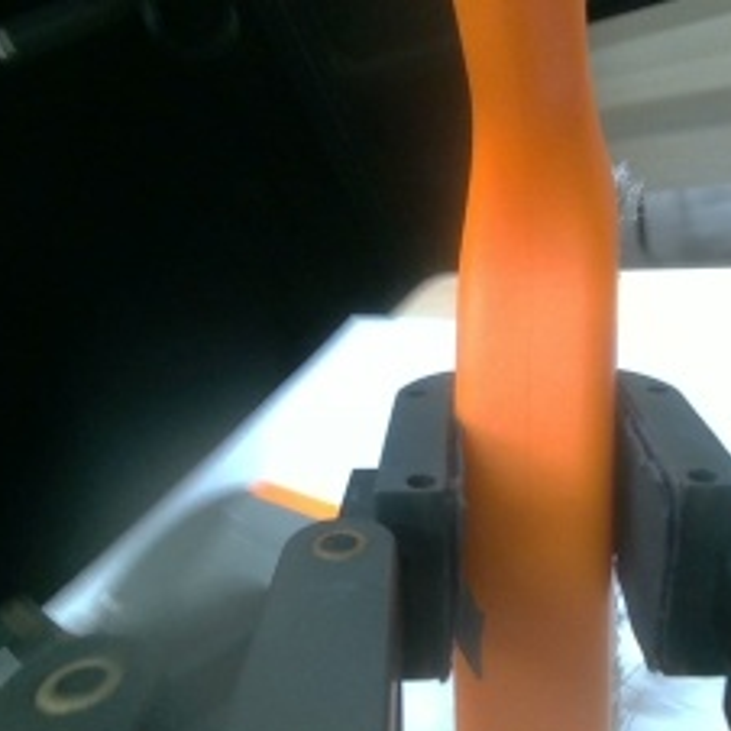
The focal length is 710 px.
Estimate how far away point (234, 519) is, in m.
0.44
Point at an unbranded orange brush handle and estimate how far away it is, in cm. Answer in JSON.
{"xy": [538, 250], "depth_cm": 8.6}
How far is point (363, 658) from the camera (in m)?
0.05
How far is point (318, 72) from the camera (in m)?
1.22
